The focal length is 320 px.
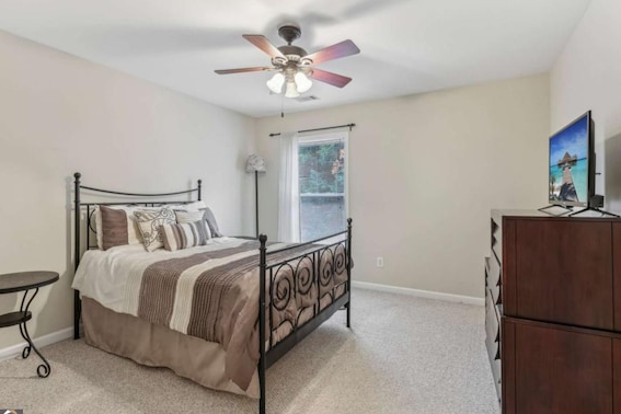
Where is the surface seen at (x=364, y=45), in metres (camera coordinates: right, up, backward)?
(0.44, 1.34, -2.61)

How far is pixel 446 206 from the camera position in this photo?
374 centimetres

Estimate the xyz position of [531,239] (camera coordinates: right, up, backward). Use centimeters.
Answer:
(103, -15, -151)

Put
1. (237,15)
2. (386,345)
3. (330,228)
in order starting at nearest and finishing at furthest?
1. (237,15)
2. (386,345)
3. (330,228)

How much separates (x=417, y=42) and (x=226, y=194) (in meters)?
3.06

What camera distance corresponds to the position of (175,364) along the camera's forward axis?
7.12 ft

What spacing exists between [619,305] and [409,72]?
2539 mm

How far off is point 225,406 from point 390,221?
9.25 ft

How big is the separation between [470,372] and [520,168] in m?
2.18

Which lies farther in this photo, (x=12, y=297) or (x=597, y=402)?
(x=12, y=297)

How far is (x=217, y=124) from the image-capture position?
4.30 m

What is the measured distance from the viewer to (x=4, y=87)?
233cm

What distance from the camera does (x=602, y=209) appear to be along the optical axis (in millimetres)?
1916

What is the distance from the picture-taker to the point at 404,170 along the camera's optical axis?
3957mm

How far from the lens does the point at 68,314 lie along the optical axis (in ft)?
9.08

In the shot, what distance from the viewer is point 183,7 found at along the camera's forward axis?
2031 mm

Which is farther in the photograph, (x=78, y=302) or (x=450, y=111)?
(x=450, y=111)

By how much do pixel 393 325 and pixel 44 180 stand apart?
331cm

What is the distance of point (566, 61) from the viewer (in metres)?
2.62

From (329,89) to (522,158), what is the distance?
2.19 m

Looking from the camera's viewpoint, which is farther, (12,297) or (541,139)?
(541,139)

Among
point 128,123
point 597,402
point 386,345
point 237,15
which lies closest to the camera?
point 597,402

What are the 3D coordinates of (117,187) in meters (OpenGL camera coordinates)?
(-1.90, 0.19, -3.09)
